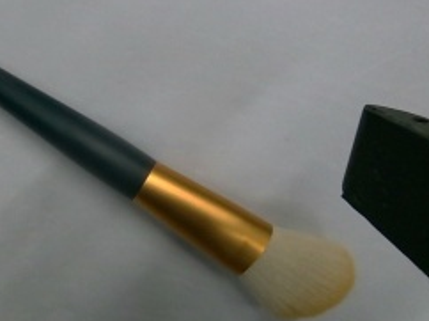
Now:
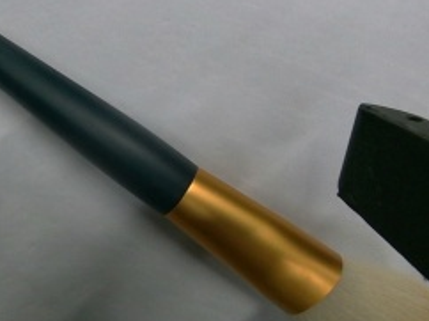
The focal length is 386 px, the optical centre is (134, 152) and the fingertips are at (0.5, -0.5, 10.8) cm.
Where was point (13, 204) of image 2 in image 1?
[17, 202]
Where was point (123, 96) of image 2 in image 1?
[98, 110]
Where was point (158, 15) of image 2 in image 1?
[124, 46]
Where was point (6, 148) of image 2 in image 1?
[10, 155]
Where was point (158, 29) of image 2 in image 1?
[124, 57]
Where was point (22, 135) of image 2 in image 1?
[21, 144]
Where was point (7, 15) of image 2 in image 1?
[8, 53]
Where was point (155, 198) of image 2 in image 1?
[123, 186]
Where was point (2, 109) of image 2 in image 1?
[6, 125]
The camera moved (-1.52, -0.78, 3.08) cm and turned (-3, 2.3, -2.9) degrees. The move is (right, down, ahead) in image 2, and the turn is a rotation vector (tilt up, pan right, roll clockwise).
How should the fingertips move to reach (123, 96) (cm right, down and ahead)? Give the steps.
Same point in image 1: (98, 110)
Lens distortion: small
Corrected for the turn = (98, 110) rotated by (3, -2.3, 2.9) degrees = (85, 87)
Parallax in x = 85 - 123 = -38 px
Pixels from centre = 85 - 134 = -49 px
Depth = (focal length * move right - pixels from centre * move ahead) / parallax = (386 * (-1.52) - (-49) * 3.08) / (-38) = (-586.72 - (-150.92)) / (-38) = -435.8 / (-38) = 11.5 cm
Right of the camera = (x - centre x) * depth / focal length = (123 - 134) * 11.5 / 386 = -0.3 cm
Down from the camera = (y - centre y) * depth / focal length = (96 - 152) * 11.5 / 386 = -1.7 cm
Offset = (right, down, depth) - fingertips = (-0.3, -1.7, 11.5) - (0.5, -0.5, 10.8) = (-0.8, -1.2, 0.7) cm
Is that point where the fingertips would close? maybe
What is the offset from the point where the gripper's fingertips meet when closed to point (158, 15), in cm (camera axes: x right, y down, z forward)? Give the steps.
Same point in image 1: (124, 46)
Lens distortion: small
Corrected for the turn = (124, 46) rotated by (3, -2.3, 2.9) degrees = (114, 23)
Parallax in x = 114 - 158 = -44 px
Pixels from centre = 114 - 134 = -20 px
Depth = (focal length * move right - pixels from centre * move ahead) / parallax = (386 * (-1.52) - (-20) * 3.08) / (-44) = (-586.72 - (-61.6)) / (-44) = -525.12 / (-44) = 11.9 cm
Right of the camera = (x - centre x) * depth / focal length = (158 - 134) * 11.9 / 386 = 0.7 cm
Down from the camera = (y - centre y) * depth / focal length = (15 - 152) * 11.9 / 386 = -4.2 cm
Offset = (right, down, depth) - fingertips = (0.7, -4.2, 11.9) - (0.5, -0.5, 10.8) = (0.2, -3.7, 1.1) cm
Is that point where the fingertips would close? no
